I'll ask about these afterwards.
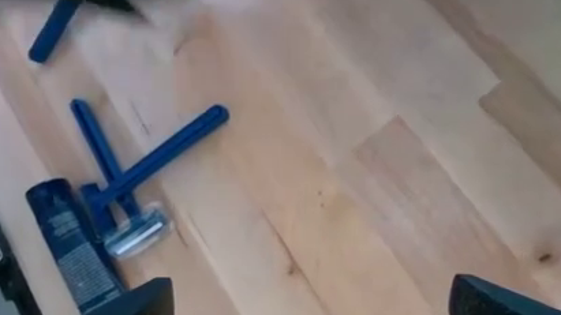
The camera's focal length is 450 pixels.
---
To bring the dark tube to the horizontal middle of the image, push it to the right.
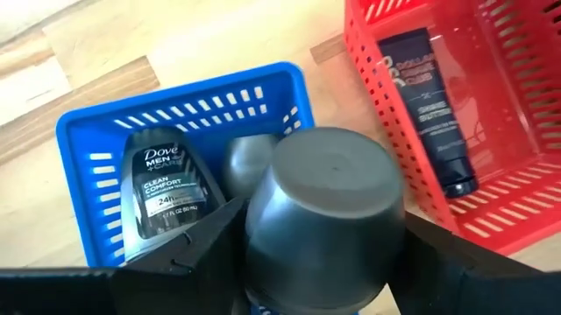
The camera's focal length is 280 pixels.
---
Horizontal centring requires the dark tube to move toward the left.
